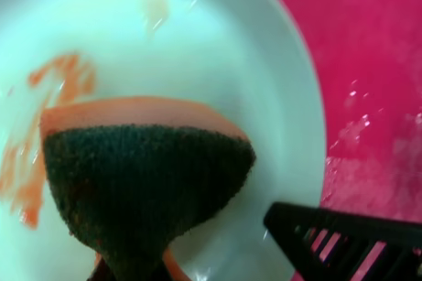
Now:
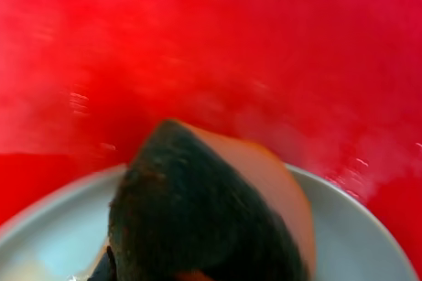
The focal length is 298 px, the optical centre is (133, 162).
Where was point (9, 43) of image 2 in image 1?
out of view
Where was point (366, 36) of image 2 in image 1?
out of view
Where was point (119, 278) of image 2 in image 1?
on the gripper
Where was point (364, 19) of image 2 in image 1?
out of view
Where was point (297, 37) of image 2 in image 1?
out of view
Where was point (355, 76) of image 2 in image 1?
out of view
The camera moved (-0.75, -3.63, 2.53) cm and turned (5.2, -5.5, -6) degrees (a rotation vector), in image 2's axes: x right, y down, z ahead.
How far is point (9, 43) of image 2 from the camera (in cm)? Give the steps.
In image 1: out of view, so can't triangulate
Estimated depth ≈ 9.2 cm
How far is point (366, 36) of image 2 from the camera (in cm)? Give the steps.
In image 1: out of view, so can't triangulate
Estimated depth ≈ 11.6 cm
